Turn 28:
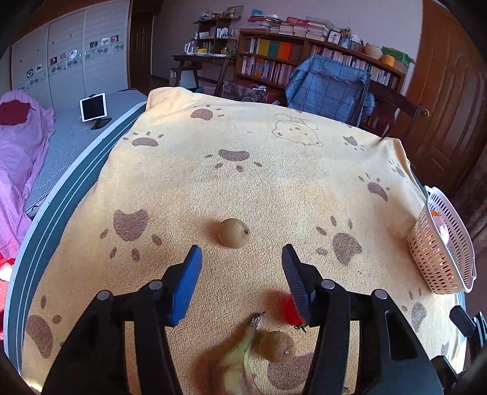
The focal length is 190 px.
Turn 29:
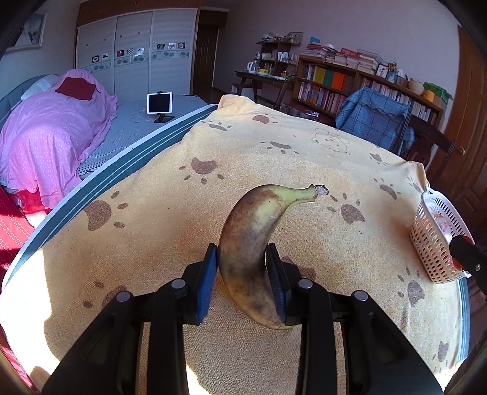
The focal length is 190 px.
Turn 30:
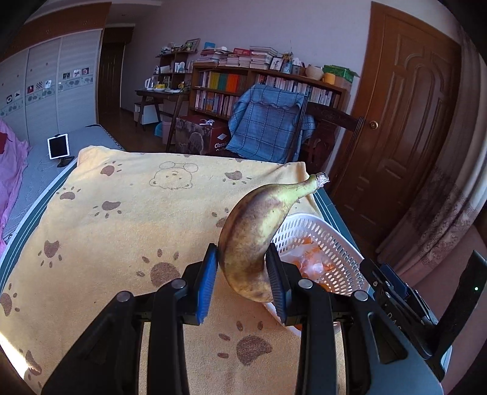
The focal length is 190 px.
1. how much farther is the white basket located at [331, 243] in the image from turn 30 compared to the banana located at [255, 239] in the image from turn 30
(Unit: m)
0.159 meters
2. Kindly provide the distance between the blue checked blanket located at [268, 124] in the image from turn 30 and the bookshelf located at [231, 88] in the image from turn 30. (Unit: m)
0.708 meters
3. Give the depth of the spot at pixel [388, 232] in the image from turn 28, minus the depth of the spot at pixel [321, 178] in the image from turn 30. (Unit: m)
0.057 meters
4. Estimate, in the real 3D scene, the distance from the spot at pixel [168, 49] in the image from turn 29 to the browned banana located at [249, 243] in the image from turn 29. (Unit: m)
3.808 meters
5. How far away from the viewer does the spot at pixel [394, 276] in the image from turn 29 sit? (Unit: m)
0.164 meters
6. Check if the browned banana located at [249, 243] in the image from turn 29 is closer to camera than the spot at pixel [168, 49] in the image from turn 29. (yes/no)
yes
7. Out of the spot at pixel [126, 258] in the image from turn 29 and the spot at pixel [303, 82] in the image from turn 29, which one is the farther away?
the spot at pixel [303, 82] in the image from turn 29
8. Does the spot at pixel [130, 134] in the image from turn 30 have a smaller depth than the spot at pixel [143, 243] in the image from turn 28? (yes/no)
no
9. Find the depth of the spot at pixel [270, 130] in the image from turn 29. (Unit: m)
0.398 meters
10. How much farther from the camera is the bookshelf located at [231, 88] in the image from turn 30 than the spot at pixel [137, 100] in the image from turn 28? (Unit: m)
0.235 meters
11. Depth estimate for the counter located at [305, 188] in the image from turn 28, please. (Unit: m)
0.224 meters
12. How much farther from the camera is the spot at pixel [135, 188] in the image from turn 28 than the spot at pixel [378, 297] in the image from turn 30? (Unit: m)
0.070 meters
